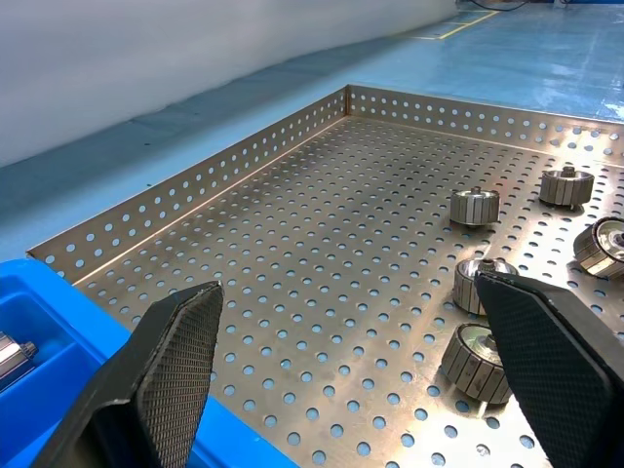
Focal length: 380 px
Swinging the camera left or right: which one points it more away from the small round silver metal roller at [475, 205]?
left
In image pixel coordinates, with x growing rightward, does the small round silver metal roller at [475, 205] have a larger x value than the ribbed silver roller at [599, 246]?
no
